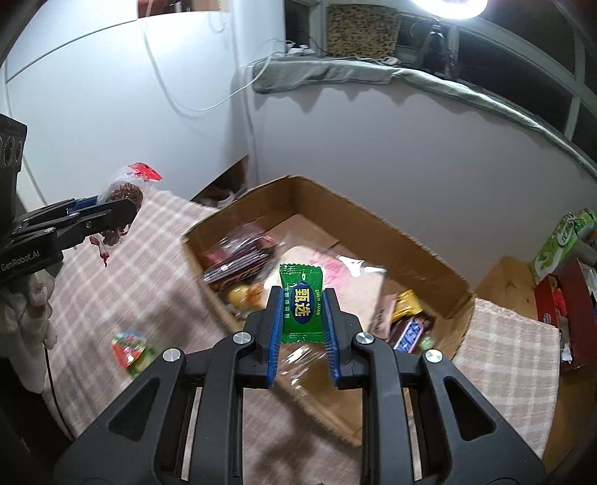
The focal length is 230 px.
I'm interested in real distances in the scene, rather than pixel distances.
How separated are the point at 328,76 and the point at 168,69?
15.58 inches

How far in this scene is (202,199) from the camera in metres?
0.77

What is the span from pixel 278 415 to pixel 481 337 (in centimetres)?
22.9

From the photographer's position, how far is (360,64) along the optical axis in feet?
1.42

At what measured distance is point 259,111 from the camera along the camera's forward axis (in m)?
0.64

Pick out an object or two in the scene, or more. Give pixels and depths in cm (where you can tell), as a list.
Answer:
- red-and-green packet [130, 347]: 17.3 cm
- fruit packet [124, 194]: 13.3 cm
- bread bag [335, 269]: 20.6 cm
- small green candy packet [301, 307]: 11.7 cm
- green carton [560, 238]
- cardboard box [421, 246]

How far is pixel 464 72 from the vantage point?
722 millimetres

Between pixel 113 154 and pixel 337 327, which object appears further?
pixel 113 154

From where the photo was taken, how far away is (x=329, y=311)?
0.325 feet

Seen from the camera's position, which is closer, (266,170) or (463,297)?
(463,297)

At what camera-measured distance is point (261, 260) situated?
0.711 feet

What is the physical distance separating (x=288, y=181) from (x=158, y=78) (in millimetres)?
419

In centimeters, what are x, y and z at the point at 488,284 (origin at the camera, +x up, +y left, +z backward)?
(-17.1, -66.3, -59.0)

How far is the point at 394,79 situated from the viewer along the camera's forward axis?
0.42 metres

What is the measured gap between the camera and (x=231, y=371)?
0.06 metres

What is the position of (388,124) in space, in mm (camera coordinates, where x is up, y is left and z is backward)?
(283, -227, -506)

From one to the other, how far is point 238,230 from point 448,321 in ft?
0.83

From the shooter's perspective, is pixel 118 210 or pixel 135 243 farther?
pixel 135 243
